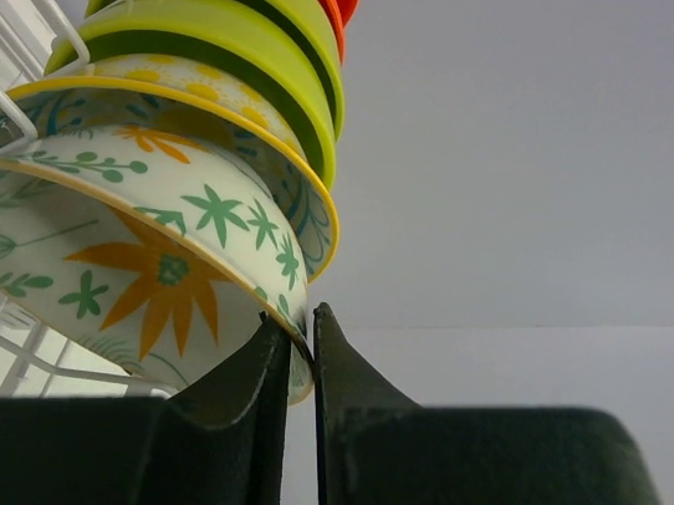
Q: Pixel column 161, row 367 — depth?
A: 187mm
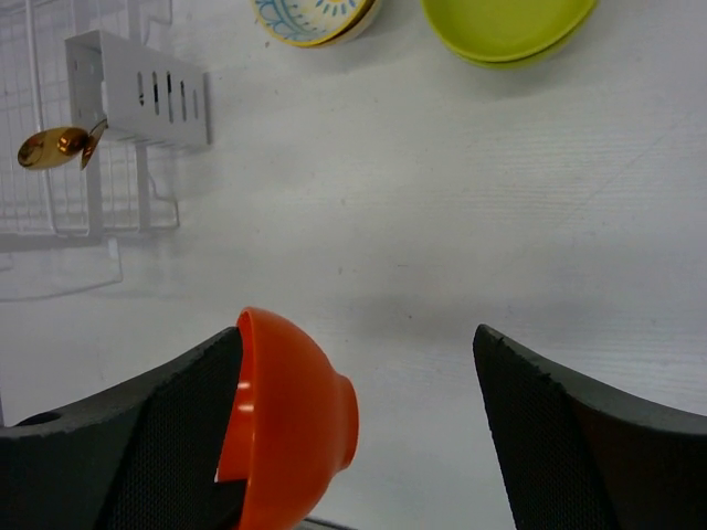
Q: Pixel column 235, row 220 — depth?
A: 460mm
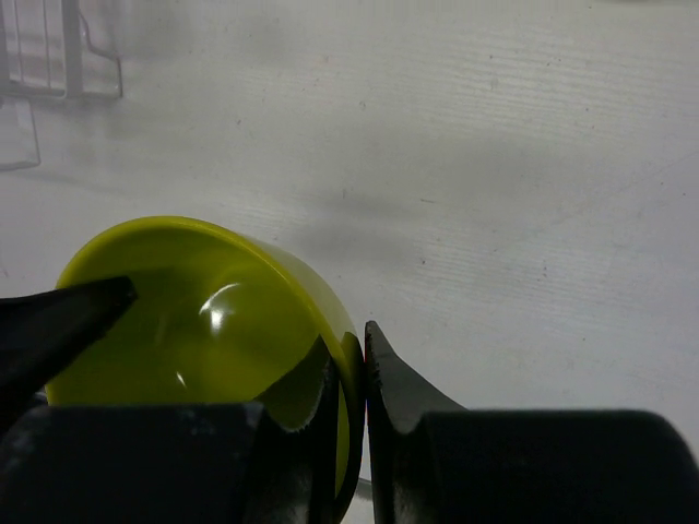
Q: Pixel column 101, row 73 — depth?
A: 355mm
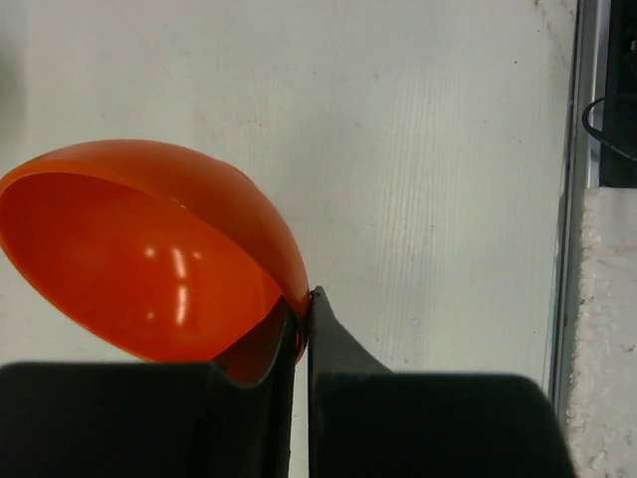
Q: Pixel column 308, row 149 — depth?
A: 293mm
